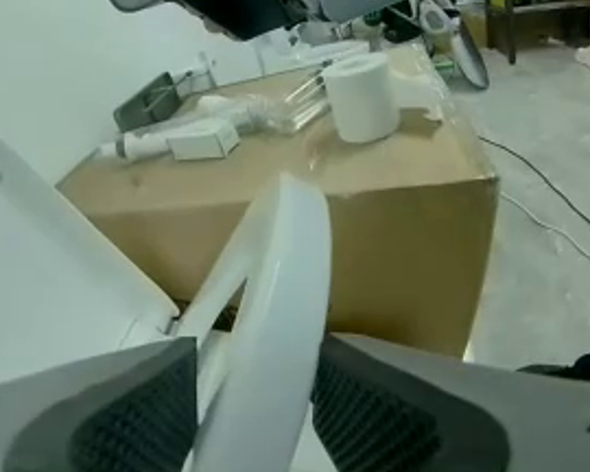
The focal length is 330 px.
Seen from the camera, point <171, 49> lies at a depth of 99.3 cm.
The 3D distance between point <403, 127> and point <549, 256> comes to 80.9 cm.
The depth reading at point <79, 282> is 42.3 cm.
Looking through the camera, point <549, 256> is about 91.4 cm away.
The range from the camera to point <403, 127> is 44.9 cm.
